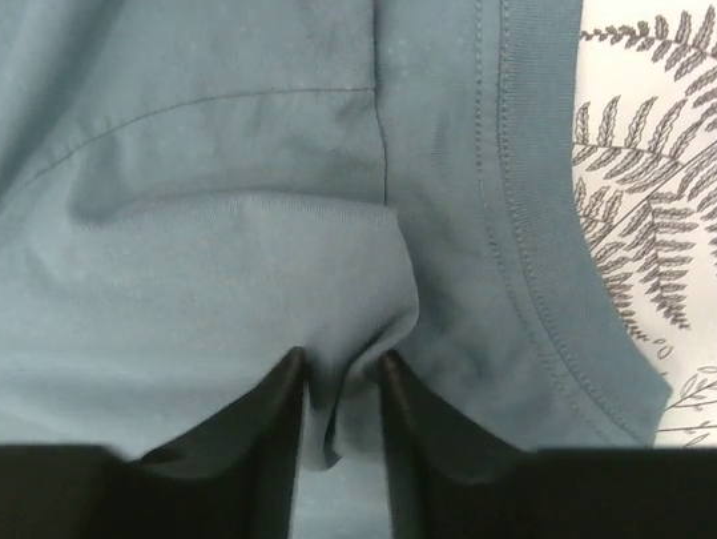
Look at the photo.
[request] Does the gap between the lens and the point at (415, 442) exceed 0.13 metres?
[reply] Nope.
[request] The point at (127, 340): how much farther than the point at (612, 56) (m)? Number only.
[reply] 0.028
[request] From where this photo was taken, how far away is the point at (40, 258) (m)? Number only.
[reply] 0.173
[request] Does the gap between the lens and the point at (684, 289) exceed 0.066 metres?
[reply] Yep.
